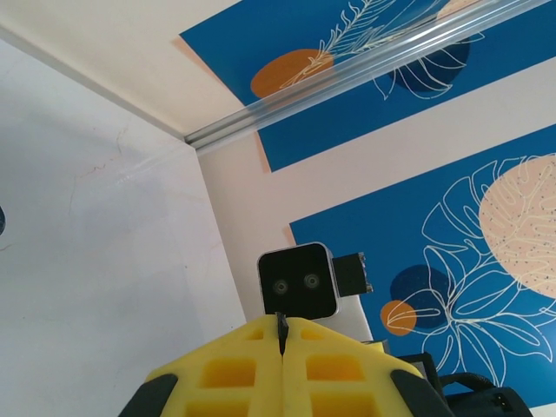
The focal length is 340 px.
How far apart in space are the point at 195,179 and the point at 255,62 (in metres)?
0.236

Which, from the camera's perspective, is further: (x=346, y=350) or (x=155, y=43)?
(x=155, y=43)

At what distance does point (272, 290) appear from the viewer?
19.0 centimetres

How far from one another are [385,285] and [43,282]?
52.4 centimetres

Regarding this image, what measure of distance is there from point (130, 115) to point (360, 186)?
419mm

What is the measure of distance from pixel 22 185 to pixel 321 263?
274 millimetres

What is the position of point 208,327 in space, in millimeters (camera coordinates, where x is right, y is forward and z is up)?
(-103, 497, -176)

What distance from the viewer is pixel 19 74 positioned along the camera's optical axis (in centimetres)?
33.8

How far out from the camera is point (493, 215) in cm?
59.0

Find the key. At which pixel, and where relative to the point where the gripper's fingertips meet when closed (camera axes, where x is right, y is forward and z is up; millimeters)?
[281, 332], offset (-1, -14, 5)

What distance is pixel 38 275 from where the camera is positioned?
0.917ft

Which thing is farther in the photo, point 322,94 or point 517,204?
point 322,94

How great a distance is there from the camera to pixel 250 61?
56.2 centimetres

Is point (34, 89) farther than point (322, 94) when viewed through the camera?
No

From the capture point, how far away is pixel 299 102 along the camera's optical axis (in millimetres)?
695

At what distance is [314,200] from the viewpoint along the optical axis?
0.676 metres

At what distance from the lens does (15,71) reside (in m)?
0.334

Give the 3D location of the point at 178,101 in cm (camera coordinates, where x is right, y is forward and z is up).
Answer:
(-17.7, 60.0, 18.6)
